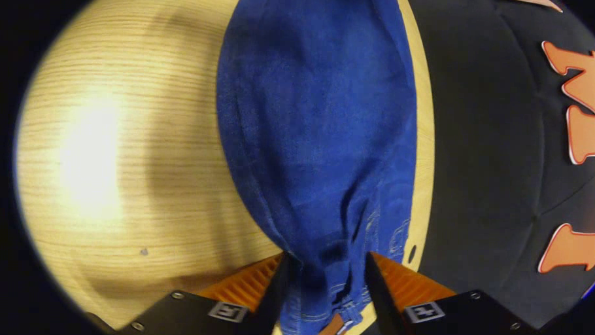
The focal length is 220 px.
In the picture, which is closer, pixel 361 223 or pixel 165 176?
pixel 165 176

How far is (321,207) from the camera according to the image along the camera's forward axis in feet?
0.479

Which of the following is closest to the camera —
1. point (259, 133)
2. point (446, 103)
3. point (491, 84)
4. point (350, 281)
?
point (259, 133)

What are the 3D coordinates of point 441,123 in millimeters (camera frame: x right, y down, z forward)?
(350, -123, 415)

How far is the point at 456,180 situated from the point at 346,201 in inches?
15.68

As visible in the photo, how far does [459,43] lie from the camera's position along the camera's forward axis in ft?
1.057

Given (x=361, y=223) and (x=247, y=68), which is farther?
(x=361, y=223)

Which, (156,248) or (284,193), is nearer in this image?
(156,248)

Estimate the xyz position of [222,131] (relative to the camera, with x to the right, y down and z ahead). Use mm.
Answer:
(-41, -21, 106)

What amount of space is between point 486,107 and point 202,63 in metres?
0.524

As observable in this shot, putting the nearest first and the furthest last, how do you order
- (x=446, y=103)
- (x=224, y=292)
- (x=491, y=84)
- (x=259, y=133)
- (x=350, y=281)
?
(x=224, y=292)
(x=259, y=133)
(x=350, y=281)
(x=491, y=84)
(x=446, y=103)

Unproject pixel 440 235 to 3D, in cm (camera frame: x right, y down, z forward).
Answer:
(35.7, 20.0, 41.7)

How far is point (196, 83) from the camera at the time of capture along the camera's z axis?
0.095 meters

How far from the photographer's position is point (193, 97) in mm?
95

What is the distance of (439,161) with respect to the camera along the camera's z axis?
1.401 feet

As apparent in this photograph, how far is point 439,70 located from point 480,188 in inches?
13.92

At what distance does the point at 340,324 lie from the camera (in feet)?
0.565

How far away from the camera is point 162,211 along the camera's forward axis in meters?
0.088

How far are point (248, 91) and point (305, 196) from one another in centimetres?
8.1

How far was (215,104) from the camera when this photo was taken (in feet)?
0.341

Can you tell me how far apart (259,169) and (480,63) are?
0.557m

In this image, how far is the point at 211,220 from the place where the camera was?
10.7 centimetres

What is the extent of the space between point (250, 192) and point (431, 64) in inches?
23.24
